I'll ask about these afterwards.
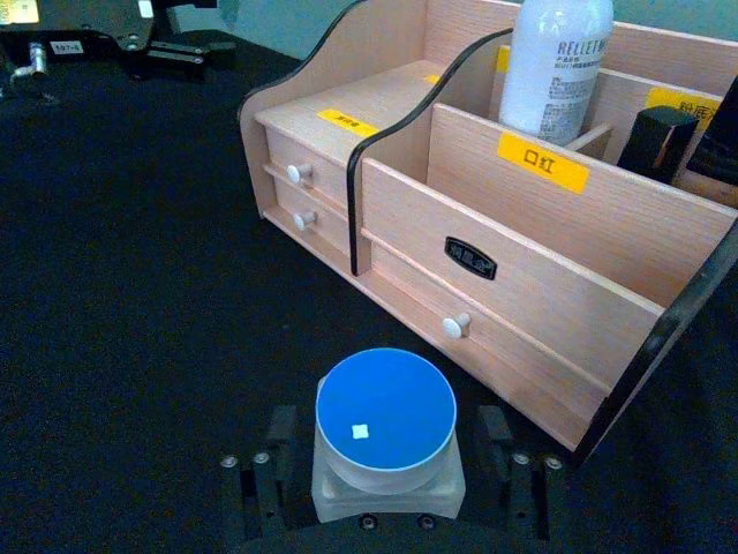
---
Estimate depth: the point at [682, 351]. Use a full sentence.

Measured from the camera, the point at [682, 351] is 25.6 cm away.

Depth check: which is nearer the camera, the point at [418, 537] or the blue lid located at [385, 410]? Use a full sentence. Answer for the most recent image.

Between the point at [418, 537] and the blue lid located at [385, 410], the one closer to the camera is the point at [418, 537].

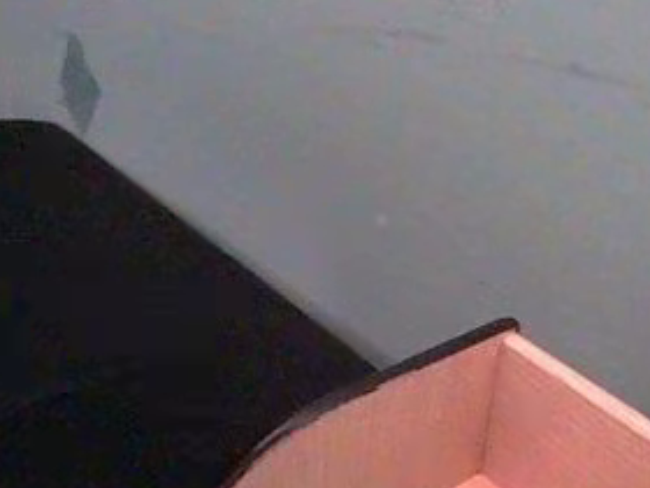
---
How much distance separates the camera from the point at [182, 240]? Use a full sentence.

The range from the camera to the point at [182, 240] is 58.8 cm.

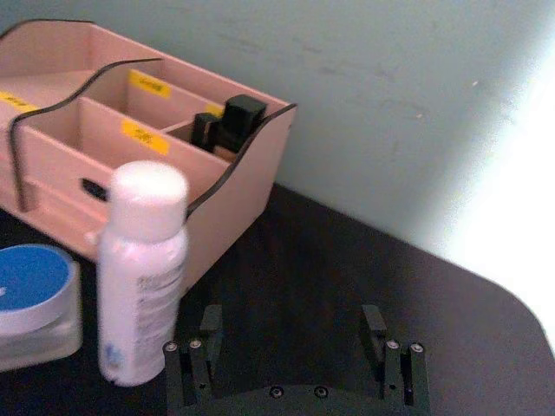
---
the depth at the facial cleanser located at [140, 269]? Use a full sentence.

The distance from the camera to the facial cleanser located at [140, 269] is 16.4 cm.

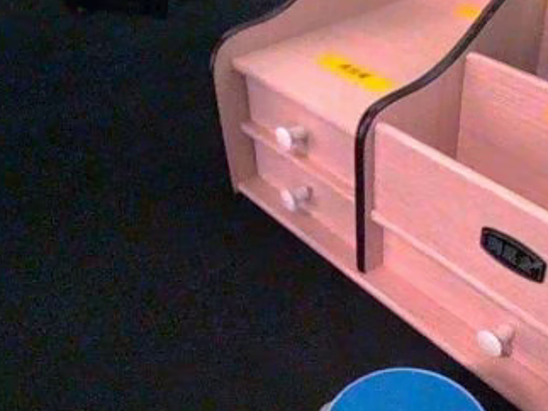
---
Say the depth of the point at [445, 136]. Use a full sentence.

The scene depth at the point at [445, 136] is 31.6 cm.

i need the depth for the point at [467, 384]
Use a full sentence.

The camera is separated from the point at [467, 384] by 28.1 cm.

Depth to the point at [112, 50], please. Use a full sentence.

Seen from the camera, the point at [112, 50] lies at a depth of 58.5 cm.

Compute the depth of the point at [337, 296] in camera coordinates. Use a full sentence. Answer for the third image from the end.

The scene depth at the point at [337, 296] is 50.0 cm.

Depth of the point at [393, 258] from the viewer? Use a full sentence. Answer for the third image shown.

The point at [393, 258] is at a depth of 41.5 cm.

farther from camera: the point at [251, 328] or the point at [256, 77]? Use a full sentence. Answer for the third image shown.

Depth comparison of the point at [251, 328] and the point at [256, 77]: the farther is the point at [256, 77].

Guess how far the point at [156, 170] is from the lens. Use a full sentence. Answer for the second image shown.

From the lens, the point at [156, 170] is about 63.8 cm away.

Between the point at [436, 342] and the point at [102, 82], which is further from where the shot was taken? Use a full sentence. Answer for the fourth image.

Depth comparison of the point at [102, 82] and the point at [436, 342]: the farther is the point at [102, 82].

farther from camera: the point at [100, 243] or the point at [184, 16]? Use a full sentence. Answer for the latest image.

When the point at [100, 243] and the point at [184, 16] are compared by camera distance, the farther is the point at [184, 16].

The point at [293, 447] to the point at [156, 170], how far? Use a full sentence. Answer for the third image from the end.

The distance from the point at [293, 447] to the point at [156, 170] is 43.7 cm.

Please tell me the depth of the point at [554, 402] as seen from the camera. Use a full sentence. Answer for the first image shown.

The z-distance from the camera to the point at [554, 402] is 22.5 cm.

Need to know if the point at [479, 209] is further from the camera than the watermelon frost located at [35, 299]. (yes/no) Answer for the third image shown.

Yes

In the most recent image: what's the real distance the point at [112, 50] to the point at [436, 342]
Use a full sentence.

The 3D distance between the point at [112, 50] and the point at [436, 342] comes to 40.5 cm.

